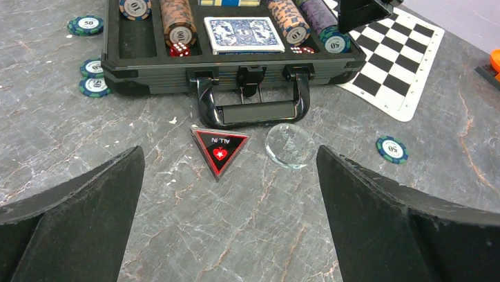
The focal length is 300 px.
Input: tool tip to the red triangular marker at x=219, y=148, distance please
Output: 17.3 cm
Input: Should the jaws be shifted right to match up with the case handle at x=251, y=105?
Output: Yes
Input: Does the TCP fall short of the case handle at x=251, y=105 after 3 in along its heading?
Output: Yes
